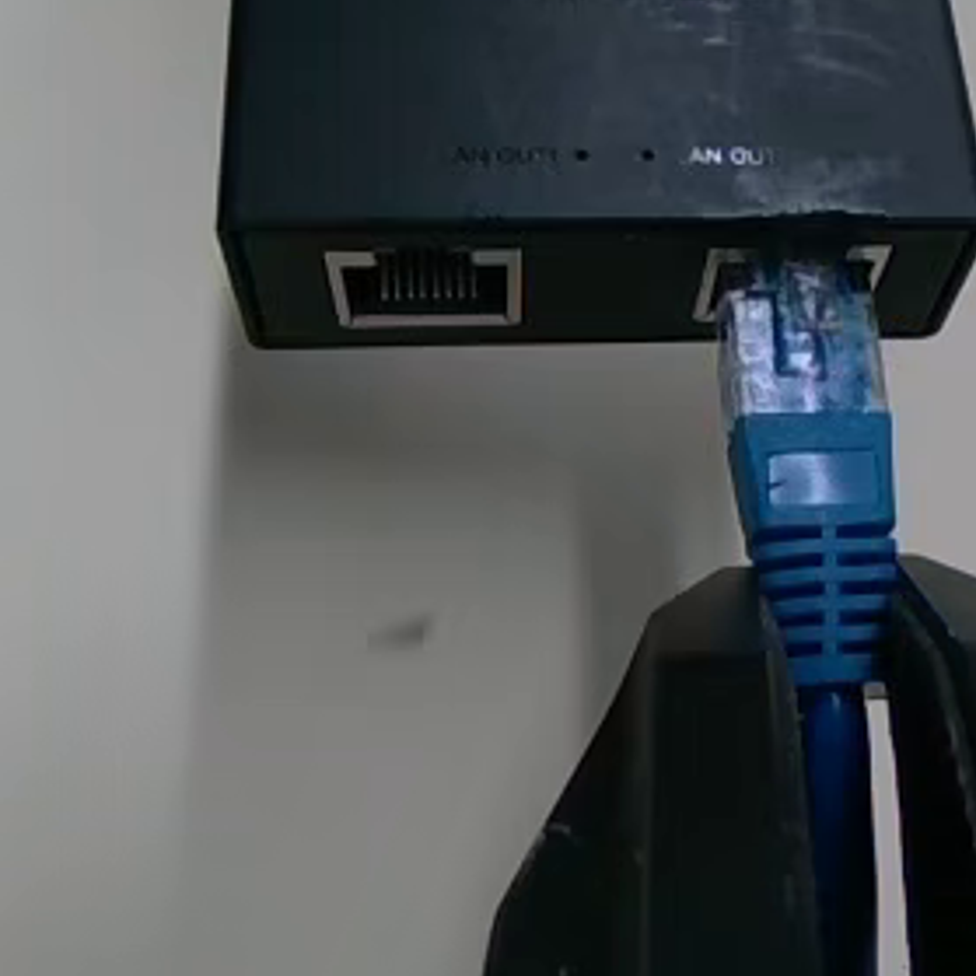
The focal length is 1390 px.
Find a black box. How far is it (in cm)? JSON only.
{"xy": [603, 43], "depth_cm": 10.8}
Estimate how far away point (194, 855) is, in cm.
13.7
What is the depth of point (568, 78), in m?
0.11
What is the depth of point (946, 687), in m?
0.08
